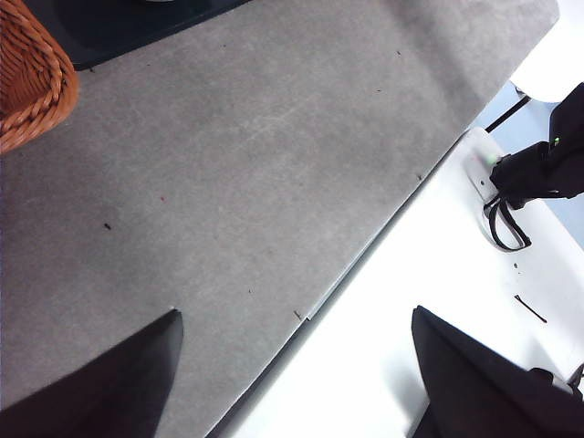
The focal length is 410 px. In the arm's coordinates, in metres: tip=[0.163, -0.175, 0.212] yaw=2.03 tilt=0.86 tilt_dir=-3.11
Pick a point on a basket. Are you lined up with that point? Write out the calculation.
Basket: pixel (39, 86)
Spot straight below the gripper: (179, 363)
Offset right in the image ≈ -0.108 m
Offset up in the image ≈ 0.147 m
Image right, in the arm's axes = (cos(yaw), sin(yaw)) = (cos(2.03), sin(2.03)) = (-0.443, 0.896)
Image up, in the arm's axes = (-sin(yaw), cos(yaw)) = (-0.896, -0.443)
Move = offset right · image right + offset up · image up = -0.108 · (-0.443, 0.896) + 0.147 · (-0.896, -0.443) = (-0.084, -0.162) m
New position = tip + move = (0.163, -0.175) + (-0.084, -0.162) = (0.079, -0.337) m
Distance to move = √((-0.084)² + (-0.162)²) = 0.182 m
Lined up (within 0.02 m)? 0.182 ≥ 0.02, so no
